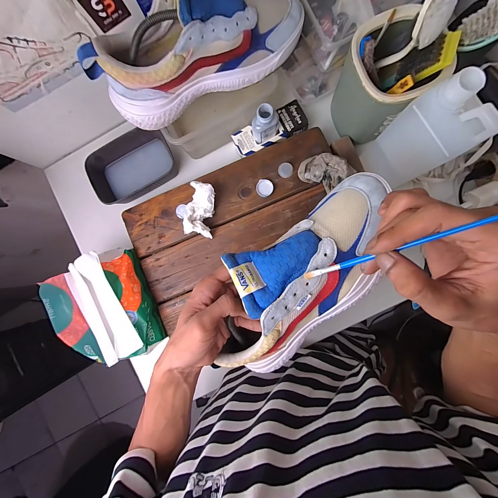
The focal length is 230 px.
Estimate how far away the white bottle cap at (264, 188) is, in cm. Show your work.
Endpoints: (264, 179), (264, 197)
Physical span: about 3.4 cm
Span in pixels = 197 - 179 = 18 px
Depth = focal length * physical span / span in pixels = 230 * 3.4 / 18 = 43.4 cm
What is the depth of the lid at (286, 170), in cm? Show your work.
Endpoints: (285, 162), (285, 178)
Physical span: about 3.0 cm
Span in pixels = 178 - 162 = 16 px
Depth = focal length * physical span / span in pixels = 230 * 3.0 / 16 = 43.1 cm
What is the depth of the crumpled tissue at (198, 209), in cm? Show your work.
Endpoints: (201, 182), (197, 233)
Physical span: about 9.3 cm
Span in pixels = sqrt((201 - 197)^2 + (233 - 182)^2) = 51 px
Depth = focal length * physical span / span in pixels = 230 * 9.3 / 51 = 41.9 cm
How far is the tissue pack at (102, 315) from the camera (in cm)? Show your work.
Endpoints: (83, 254), (124, 359)
Physical span: about 20.2 cm
Span in pixels = sqrt((124 - 83)^2 + (359 - 254)^2) = 113 px
Depth = focal length * physical span / span in pixels = 230 * 20.2 / 113 = 41.1 cm
